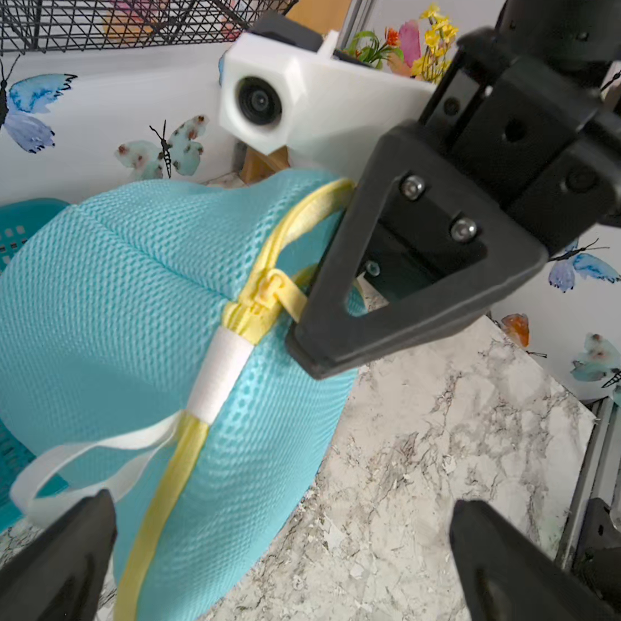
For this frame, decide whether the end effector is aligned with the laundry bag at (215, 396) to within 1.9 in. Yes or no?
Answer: Yes
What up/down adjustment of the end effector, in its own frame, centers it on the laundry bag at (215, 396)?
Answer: Up by 1.0 in
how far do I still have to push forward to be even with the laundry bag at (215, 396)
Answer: 0.5 in
